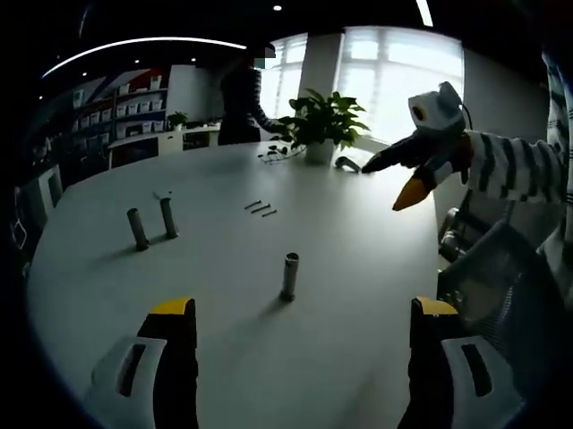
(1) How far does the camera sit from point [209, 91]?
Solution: Roughly 159.8 inches.
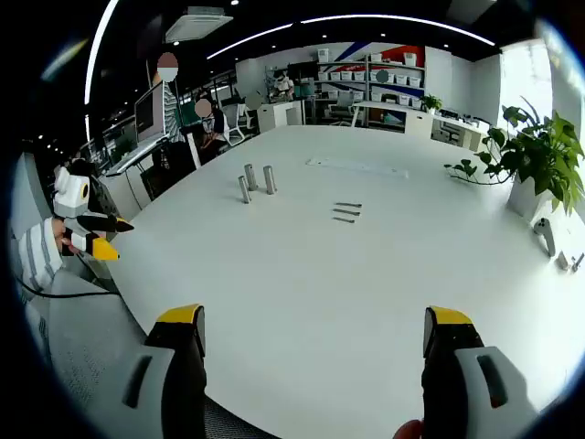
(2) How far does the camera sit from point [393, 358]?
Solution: Roughly 6.3 inches.
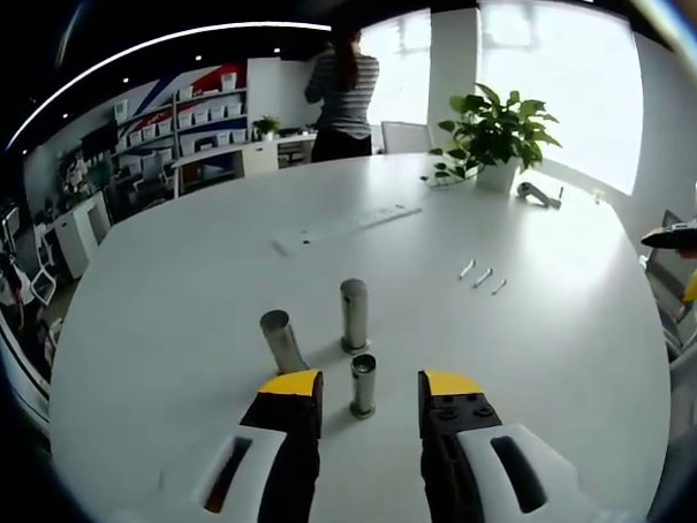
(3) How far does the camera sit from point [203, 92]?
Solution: Roughly 127.4 inches.
